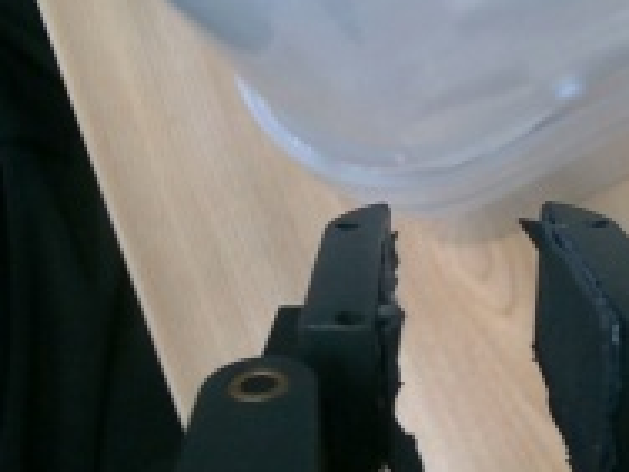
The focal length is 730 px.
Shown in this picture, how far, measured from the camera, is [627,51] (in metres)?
0.120

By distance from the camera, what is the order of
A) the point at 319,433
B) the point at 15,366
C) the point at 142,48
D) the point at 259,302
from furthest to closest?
the point at 15,366 > the point at 142,48 > the point at 259,302 > the point at 319,433

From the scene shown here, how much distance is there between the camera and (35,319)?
12.84 inches

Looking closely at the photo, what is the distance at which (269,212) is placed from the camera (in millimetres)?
260

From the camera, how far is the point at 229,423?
0.067m

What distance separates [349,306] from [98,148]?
0.735ft

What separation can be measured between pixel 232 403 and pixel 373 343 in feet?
0.053

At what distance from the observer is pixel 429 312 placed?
0.237 meters

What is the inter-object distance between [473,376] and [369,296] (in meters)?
0.158

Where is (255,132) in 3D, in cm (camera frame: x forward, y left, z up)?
(26.5, 2.0, 3.8)

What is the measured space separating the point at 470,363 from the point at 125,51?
175 mm

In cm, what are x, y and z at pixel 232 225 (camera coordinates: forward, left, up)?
(26.3, 2.8, 0.4)

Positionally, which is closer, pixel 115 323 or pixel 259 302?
pixel 259 302

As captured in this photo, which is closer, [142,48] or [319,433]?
[319,433]

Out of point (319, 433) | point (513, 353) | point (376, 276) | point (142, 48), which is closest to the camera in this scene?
point (319, 433)

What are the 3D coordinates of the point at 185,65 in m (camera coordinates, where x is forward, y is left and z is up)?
(0.279, 0.047, 0.064)

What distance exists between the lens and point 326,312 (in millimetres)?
81

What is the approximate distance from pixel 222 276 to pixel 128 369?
9.9 centimetres

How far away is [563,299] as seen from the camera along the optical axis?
0.088m

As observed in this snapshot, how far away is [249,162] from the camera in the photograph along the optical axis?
26.5cm

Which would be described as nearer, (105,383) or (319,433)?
(319,433)

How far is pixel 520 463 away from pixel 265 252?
10.9cm

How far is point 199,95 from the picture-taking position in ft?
0.904
